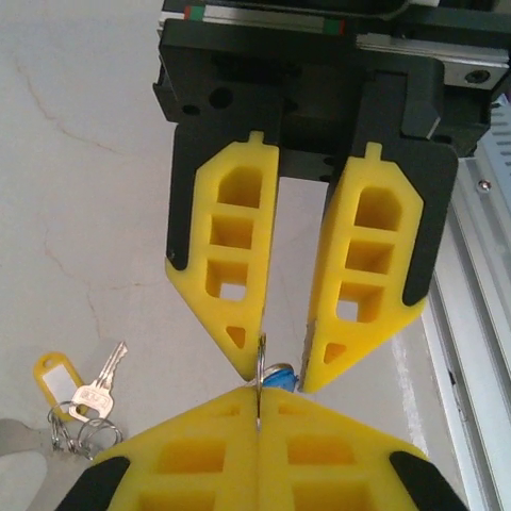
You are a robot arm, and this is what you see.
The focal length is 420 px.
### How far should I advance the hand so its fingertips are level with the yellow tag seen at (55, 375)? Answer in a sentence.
Projected onto the approach axis, the distance from the fingertips to the yellow tag seen at (55, 375) comes to 5.4 in.

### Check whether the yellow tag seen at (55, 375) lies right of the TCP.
No

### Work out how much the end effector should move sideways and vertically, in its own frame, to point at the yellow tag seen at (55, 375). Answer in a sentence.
The sideways and vertical offset from the gripper's axis to the yellow tag seen at (55, 375) is 5.1 in to the left and 4.5 in down.

